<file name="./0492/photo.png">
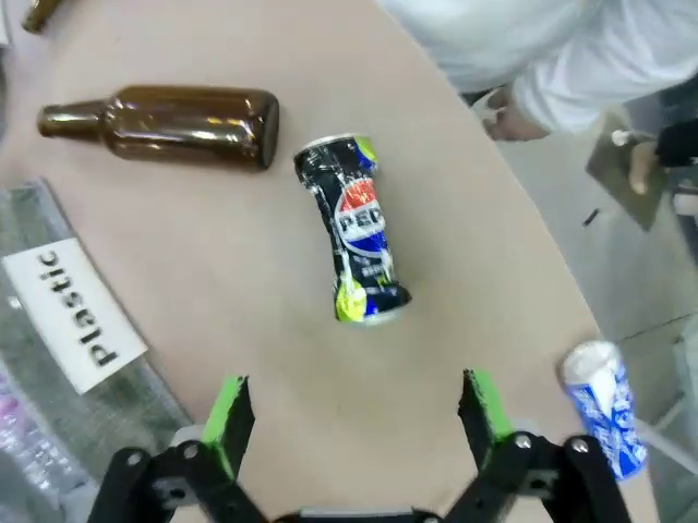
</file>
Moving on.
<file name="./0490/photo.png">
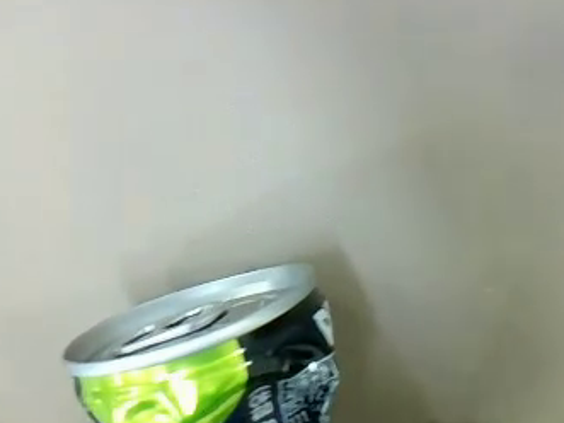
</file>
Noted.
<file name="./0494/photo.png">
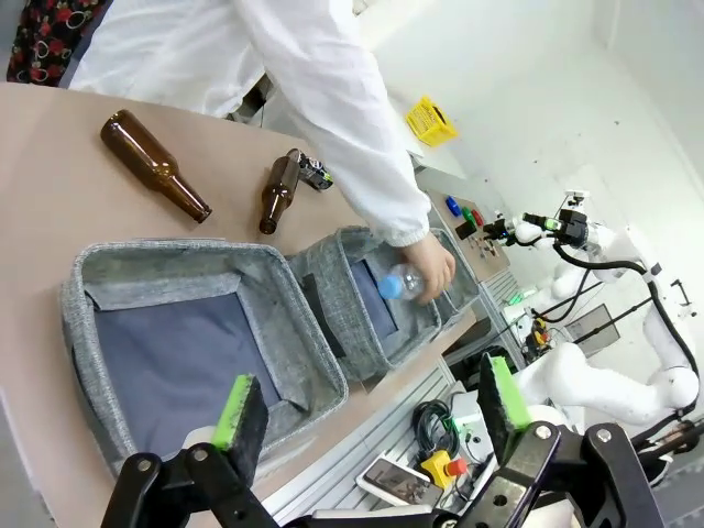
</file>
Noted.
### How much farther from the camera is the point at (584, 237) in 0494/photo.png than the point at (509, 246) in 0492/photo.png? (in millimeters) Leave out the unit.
629

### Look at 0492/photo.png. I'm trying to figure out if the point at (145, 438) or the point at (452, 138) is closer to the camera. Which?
point at (145, 438)

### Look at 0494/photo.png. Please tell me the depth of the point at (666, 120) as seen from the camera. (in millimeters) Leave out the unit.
2371

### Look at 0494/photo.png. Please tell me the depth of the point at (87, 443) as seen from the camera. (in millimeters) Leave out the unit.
278

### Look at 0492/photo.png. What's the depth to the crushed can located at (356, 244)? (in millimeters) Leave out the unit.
228

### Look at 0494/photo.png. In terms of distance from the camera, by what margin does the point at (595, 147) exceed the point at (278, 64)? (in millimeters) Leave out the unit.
2286

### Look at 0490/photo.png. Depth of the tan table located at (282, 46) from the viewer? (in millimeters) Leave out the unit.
136

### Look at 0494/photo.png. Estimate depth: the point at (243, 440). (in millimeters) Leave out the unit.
111

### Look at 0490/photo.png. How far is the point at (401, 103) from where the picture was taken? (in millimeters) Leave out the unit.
134

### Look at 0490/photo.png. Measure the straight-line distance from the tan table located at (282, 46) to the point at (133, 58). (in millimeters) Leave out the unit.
35

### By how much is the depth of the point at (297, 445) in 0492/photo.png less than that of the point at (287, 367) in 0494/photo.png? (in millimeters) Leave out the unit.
226

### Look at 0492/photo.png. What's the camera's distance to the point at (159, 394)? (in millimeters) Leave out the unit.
266

